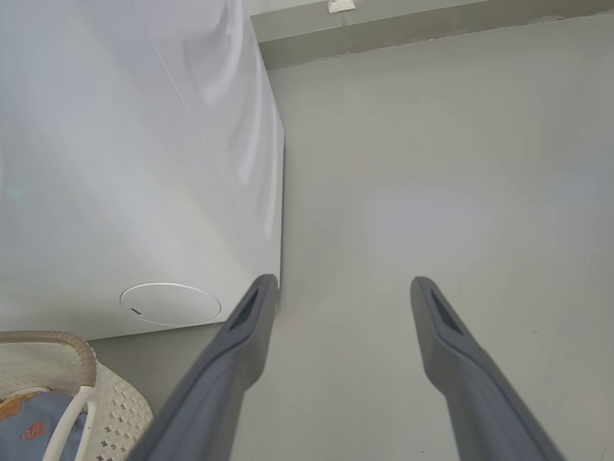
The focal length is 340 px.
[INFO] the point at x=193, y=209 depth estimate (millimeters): 265
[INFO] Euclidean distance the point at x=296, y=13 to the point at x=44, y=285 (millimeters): 864
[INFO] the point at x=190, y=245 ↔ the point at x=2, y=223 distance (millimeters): 140
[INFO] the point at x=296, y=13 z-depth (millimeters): 895
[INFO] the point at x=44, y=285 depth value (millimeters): 346
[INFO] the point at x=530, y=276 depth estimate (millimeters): 401
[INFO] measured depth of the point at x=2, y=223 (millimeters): 273
